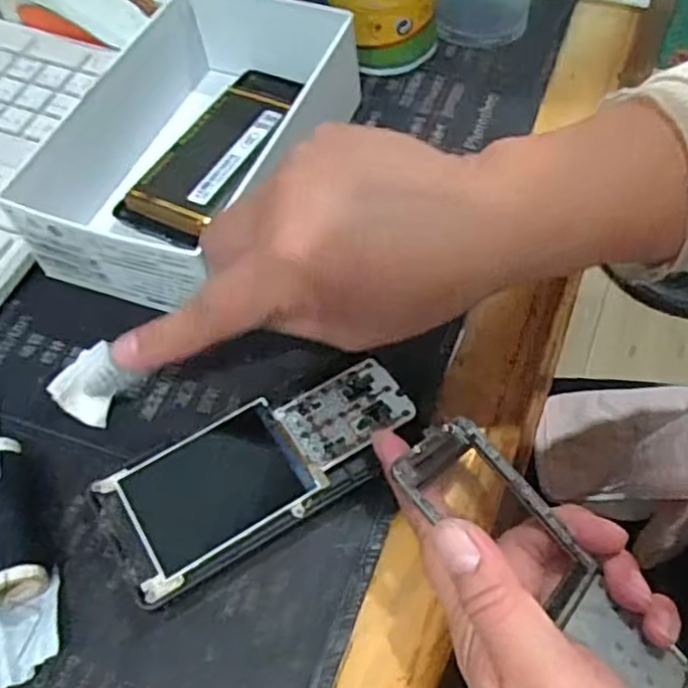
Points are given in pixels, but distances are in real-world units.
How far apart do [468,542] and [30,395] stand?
209mm

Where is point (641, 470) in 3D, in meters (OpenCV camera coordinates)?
(0.141, 0.060, 0.330)

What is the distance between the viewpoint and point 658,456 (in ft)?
1.029

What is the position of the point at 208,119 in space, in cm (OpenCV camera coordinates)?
(-7.3, -12.2, 40.0)

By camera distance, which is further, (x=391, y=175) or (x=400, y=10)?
(x=400, y=10)

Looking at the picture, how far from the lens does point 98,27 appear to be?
0.432m

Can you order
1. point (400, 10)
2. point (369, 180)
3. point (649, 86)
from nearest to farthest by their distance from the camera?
point (369, 180) < point (649, 86) < point (400, 10)

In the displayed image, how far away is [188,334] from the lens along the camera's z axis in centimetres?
26.5

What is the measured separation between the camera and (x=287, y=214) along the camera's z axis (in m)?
0.238

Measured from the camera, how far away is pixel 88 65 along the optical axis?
426 mm

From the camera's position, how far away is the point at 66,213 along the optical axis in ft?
1.164

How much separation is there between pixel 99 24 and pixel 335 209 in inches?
10.80

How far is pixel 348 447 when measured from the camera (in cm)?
28.8

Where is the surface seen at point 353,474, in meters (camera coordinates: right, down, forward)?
(0.004, 0.052, 0.283)

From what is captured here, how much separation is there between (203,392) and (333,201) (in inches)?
4.73

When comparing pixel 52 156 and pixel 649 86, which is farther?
pixel 52 156

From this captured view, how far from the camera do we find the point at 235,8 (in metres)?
0.400

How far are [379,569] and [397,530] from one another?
0.018 metres

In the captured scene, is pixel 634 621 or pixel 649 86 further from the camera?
pixel 649 86

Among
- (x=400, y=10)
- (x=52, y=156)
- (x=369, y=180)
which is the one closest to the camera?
(x=369, y=180)

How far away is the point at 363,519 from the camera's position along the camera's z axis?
0.284 m

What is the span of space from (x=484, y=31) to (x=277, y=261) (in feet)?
0.930
